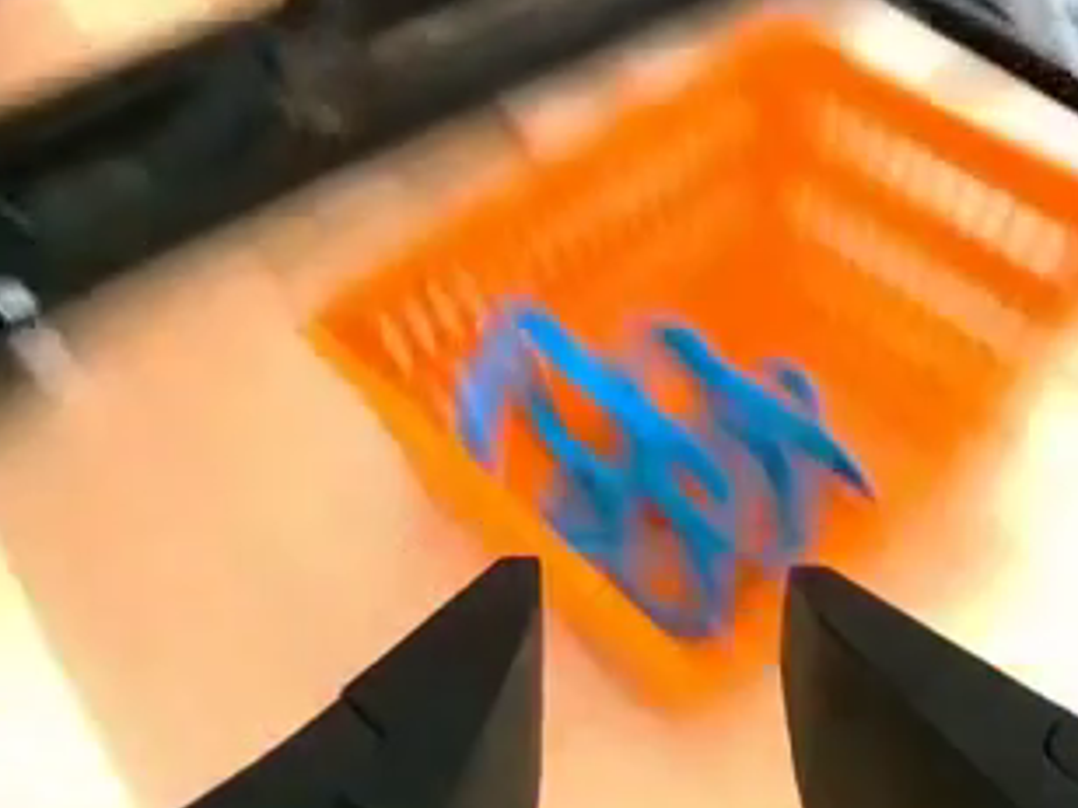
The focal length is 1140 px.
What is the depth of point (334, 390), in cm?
26.7
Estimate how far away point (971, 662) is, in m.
0.083
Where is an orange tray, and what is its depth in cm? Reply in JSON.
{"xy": [768, 243], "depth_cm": 29.0}
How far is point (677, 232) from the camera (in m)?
0.281
